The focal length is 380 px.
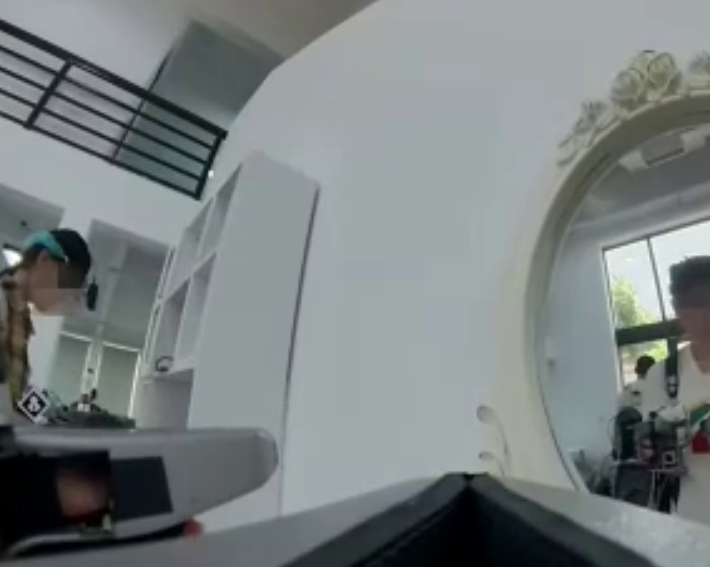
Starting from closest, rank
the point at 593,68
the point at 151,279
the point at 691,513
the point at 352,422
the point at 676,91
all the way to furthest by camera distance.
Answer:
the point at 691,513, the point at 676,91, the point at 593,68, the point at 352,422, the point at 151,279

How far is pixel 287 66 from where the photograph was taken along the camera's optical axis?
258.0 cm

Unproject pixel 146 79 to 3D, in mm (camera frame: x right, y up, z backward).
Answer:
(-2113, 1931, -3433)

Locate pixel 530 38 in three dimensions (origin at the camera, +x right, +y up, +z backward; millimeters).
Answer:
(335, 519, -646)

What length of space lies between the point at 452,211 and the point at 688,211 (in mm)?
404

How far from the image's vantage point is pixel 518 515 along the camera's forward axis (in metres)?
0.07

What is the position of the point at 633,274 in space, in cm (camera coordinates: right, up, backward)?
(33.4, 1.2, -37.5)

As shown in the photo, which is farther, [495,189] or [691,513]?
[495,189]

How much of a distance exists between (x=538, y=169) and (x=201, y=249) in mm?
1067

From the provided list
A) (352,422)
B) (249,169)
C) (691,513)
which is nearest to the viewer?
(691,513)

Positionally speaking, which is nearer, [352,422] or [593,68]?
[593,68]

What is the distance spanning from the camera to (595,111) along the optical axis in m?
0.42

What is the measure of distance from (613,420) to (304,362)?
2.521 ft

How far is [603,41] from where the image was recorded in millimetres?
491

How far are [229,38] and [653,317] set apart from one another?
16.778 feet

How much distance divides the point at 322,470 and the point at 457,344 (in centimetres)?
45.5

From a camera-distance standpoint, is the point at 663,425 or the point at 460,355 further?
the point at 460,355

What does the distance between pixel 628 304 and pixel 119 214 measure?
10.999 ft

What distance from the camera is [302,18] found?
14.709 ft

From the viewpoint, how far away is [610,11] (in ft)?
1.61

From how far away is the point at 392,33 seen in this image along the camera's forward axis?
1.27 m

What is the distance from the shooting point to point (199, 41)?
4082mm

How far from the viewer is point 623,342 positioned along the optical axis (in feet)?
1.19
